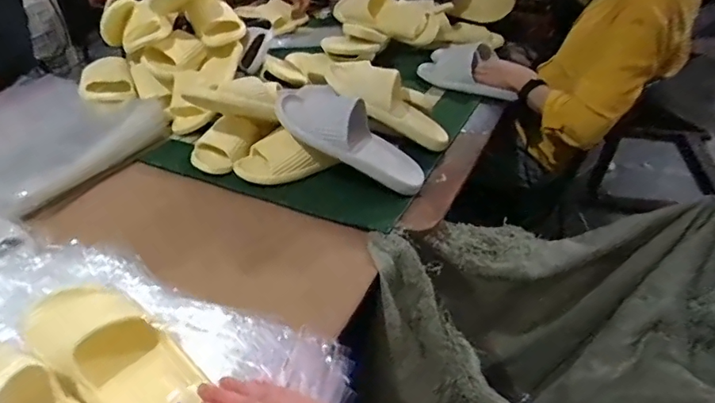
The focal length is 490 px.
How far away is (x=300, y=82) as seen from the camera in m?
1.084

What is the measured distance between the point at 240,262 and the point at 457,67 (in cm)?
76.6

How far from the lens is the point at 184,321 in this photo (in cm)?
56.2

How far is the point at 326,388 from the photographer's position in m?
0.559

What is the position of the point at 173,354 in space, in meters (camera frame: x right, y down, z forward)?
(-0.203, 0.168, 0.538)

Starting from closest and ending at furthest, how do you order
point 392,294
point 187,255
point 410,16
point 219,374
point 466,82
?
point 219,374 → point 392,294 → point 187,255 → point 466,82 → point 410,16

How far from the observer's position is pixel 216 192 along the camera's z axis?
2.850 feet

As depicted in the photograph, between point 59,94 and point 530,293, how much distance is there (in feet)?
3.670

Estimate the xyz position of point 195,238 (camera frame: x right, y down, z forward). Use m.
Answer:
(-0.284, 0.065, 0.855)

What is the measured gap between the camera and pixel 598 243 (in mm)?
853

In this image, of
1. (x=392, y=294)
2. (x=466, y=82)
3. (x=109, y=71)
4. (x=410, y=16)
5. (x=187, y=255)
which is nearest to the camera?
(x=392, y=294)

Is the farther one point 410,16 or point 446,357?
point 410,16

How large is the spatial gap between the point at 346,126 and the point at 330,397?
1.399ft

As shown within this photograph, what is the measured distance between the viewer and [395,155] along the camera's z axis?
852 mm

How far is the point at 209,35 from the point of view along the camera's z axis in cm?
108.3

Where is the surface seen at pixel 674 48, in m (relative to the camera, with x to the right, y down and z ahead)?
(0.627, -0.302, 0.966)

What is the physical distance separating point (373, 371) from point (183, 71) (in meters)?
0.720

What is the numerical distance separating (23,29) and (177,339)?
3.745ft

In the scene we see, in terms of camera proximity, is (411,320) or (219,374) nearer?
(219,374)

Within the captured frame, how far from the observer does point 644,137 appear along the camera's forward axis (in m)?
2.568

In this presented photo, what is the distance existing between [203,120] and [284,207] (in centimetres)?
32.6

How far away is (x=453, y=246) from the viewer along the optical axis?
0.829 meters
